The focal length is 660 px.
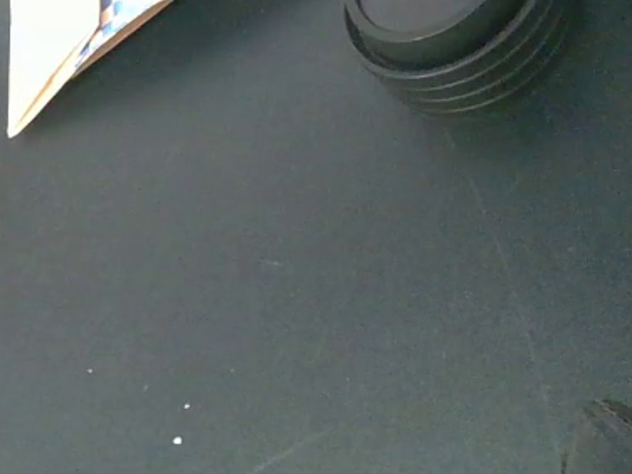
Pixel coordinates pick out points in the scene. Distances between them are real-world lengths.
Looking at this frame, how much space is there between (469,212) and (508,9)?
81 millimetres

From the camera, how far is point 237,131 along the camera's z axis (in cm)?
35.8

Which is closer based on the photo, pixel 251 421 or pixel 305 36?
pixel 251 421

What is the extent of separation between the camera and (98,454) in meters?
0.353

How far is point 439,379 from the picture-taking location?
0.877 ft

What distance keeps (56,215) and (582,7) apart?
33.1 centimetres

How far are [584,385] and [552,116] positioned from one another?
103mm

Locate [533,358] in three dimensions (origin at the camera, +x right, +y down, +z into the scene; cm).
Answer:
(7.8, 4.4, 25.1)

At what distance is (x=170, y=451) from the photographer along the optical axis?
32.8 centimetres

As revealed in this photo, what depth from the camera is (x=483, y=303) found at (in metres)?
0.266

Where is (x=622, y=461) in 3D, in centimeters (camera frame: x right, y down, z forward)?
(3.7, 2.7, 8.6)

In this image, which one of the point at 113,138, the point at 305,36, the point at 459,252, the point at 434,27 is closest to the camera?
the point at 434,27

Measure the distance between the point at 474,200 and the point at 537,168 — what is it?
0.088ft

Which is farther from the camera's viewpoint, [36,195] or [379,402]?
[36,195]

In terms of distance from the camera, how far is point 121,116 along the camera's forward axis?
416 millimetres

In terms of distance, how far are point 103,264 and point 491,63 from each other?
253 mm

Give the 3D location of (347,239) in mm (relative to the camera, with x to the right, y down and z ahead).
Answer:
(14, 1, 305)

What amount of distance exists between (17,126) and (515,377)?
0.381 metres

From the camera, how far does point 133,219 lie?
38.5cm

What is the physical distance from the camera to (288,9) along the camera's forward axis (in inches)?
14.24

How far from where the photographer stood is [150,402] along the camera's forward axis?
1.123 feet

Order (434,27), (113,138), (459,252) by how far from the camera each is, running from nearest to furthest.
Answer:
(434,27) < (459,252) < (113,138)
